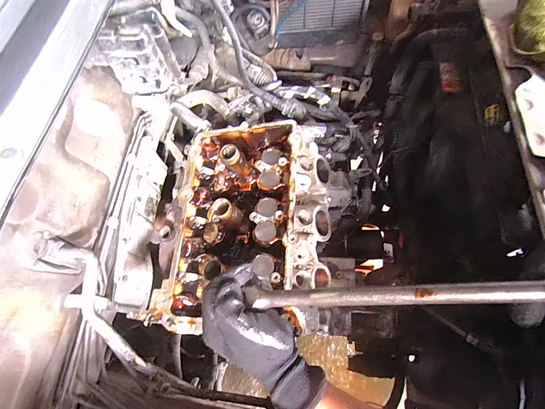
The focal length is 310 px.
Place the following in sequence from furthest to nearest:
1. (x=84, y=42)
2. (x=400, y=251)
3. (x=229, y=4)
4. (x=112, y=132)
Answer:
(x=400, y=251) → (x=112, y=132) → (x=229, y=4) → (x=84, y=42)

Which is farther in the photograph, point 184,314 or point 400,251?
point 400,251

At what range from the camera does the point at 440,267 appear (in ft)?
1.94

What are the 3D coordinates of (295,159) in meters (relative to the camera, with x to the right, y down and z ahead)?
(0.034, -0.066, 0.447)

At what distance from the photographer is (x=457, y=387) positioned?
690 mm

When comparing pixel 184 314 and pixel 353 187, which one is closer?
pixel 184 314

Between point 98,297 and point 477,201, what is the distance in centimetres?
59.0

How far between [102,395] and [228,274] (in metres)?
0.32

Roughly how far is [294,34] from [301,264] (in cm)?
43.4

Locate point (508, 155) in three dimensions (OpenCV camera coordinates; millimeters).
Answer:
(317, -66, 415)

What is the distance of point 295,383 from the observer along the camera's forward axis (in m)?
0.28

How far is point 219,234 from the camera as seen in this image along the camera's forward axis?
0.46 m

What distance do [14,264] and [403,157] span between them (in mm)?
670

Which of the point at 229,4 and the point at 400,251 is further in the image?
the point at 400,251

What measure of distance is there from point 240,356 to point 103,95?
1.585ft

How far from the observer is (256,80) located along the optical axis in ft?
1.69

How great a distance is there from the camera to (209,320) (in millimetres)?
304

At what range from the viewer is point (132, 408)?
457 millimetres

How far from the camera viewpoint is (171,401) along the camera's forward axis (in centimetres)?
48.5

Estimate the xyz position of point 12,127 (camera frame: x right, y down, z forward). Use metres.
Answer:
(-0.196, -0.058, 0.232)

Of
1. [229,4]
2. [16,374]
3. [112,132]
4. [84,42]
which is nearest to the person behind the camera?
[84,42]

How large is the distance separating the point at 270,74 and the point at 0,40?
38.2 centimetres

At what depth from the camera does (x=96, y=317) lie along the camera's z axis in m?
0.40
